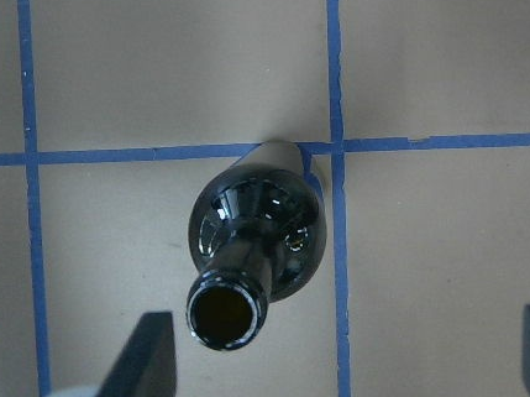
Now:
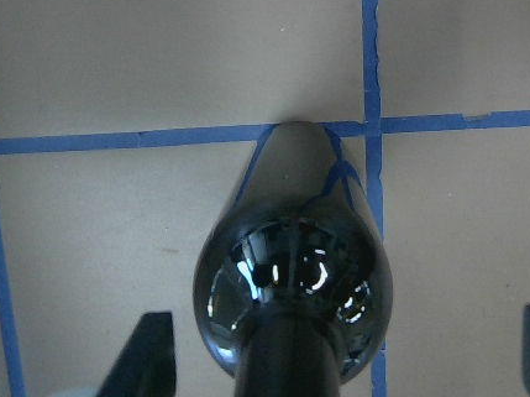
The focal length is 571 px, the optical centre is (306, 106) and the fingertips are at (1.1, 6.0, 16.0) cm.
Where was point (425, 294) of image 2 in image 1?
[381, 288]
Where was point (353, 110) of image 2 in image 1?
[322, 133]
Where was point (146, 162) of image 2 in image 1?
[159, 172]
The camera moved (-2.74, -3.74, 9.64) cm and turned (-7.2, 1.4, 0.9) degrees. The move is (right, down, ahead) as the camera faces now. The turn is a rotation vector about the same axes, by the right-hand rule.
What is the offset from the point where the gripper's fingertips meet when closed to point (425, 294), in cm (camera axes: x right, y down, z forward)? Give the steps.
Match in image 1: (381, 288)
Lens distortion: small
With the camera's turn undone = (381, 288) rotated by (7.2, -1.4, -0.9) degrees = (367, 210)
Shift in y = 210 − 294 = -84 px
Pixels from centre = 210 − 106 = 104 px
Depth = (focal length × move down − pixels from centre × move ahead) ÷ shift = (571 × (-3.74) − 104 × 9.64) ÷ (-84) = (-2135.54 − 1002.56) ÷ (-84) = -3138.1 ÷ (-84) = 37.4 cm
Right of the camera = (x − centre x) × depth ÷ focal length = (425 − 306) × 37.4 ÷ 571 = 7.8 cm
Down from the camera = (y − centre y) × depth ÷ focal length = (294 − 106) × 37.4 ÷ 571 = 12.3 cm
Offset = (right, down, depth) − fingertips = (7.8, 12.3, 37.4) − (1.1, 6.0, 16.0) = (6.7, 6.3, 21.4) cm
Is that point where the fingertips would close? no
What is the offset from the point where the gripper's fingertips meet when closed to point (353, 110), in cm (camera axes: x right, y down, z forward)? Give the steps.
Match in image 1: (322, 133)
Lens distortion: small
With the camera's turn undone = (322, 133) rotated by (7.2, -1.4, -0.9) degrees = (308, 61)
Shift in y = 61 − 110 = -49 px
Pixels from centre = 61 − 106 = -45 px
Depth = (focal length × move down − pixels from centre × move ahead) ÷ shift = (571 × (-3.74) − (-45) × 9.64) ÷ (-49) = (-2135.54 − (-433.8)) ÷ (-49) = -1701.74 ÷ (-49) = 34.7 cm
Right of the camera = (x − centre x) × depth ÷ focal length = (353 − 306) × 34.7 ÷ 571 = 2.9 cm
Down from the camera = (y − centre y) × depth ÷ focal length = (110 − 106) × 34.7 ÷ 571 = 0.2 cm
Offset = (right, down, depth) − fingertips = (2.9, 0.2, 34.7) − (1.1, 6.0, 16.0) = (1.8, -5.8, 18.7) cm
Is that point where the fingertips would close? no
